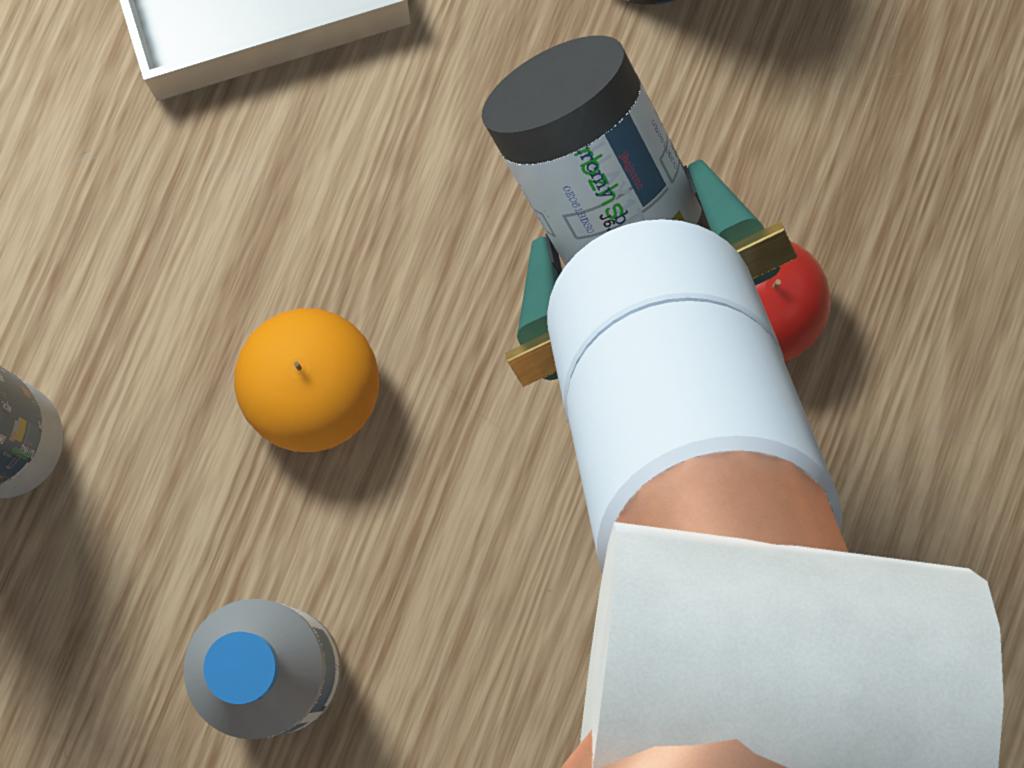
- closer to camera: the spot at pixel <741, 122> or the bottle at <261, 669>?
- Looks like the bottle at <261, 669>.
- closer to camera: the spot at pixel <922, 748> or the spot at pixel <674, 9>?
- Looks like the spot at pixel <922, 748>.
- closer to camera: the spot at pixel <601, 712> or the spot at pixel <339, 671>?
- Looks like the spot at pixel <601, 712>.
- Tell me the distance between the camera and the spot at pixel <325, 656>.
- The depth is 77.7 cm.
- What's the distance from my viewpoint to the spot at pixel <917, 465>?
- 86.9 cm.
